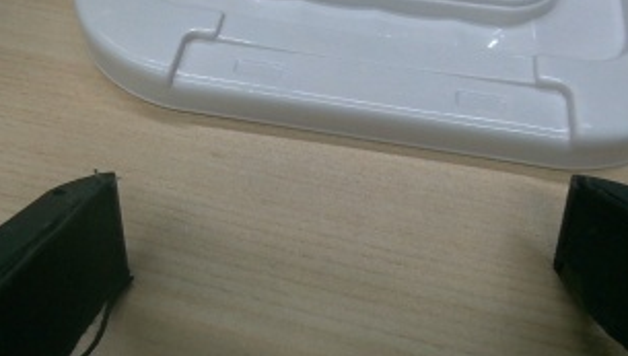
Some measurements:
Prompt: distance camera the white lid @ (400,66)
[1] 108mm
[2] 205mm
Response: 1

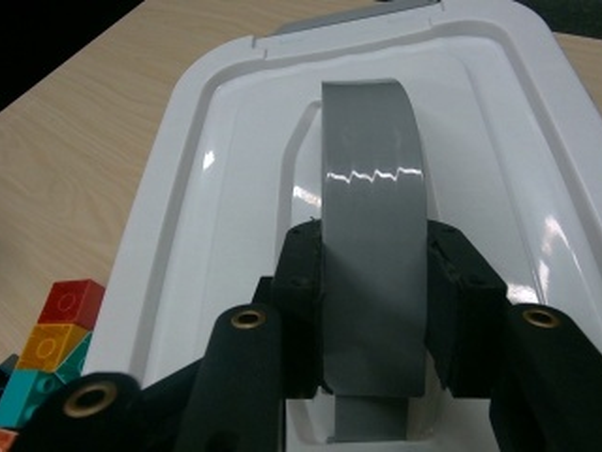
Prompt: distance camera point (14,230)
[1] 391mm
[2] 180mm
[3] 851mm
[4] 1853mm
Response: 1

